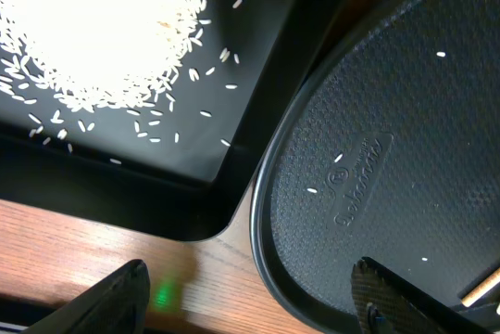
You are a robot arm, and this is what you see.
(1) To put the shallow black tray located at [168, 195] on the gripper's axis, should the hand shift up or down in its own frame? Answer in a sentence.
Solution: You'd move down.
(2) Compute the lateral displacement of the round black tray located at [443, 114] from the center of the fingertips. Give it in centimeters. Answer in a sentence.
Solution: It comes to 12.3 cm right.
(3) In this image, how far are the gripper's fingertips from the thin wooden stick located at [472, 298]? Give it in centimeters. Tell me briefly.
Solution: Close to 32.2 cm.
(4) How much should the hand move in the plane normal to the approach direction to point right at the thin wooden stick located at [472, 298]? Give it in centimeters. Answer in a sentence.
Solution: You'd move 22.6 cm right and 18.0 cm down.
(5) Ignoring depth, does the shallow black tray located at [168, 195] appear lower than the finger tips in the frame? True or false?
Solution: False.
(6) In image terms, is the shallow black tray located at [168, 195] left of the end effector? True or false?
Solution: True
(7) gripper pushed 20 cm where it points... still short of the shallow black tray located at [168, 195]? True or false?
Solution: False
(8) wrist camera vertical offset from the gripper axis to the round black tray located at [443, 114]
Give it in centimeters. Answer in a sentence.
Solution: Shift 1.9 cm up to line up.
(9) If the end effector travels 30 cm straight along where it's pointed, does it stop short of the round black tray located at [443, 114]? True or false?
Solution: False
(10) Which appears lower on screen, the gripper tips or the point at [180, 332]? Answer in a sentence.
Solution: In the picture, the point at [180, 332] appears lower than the gripper tips.
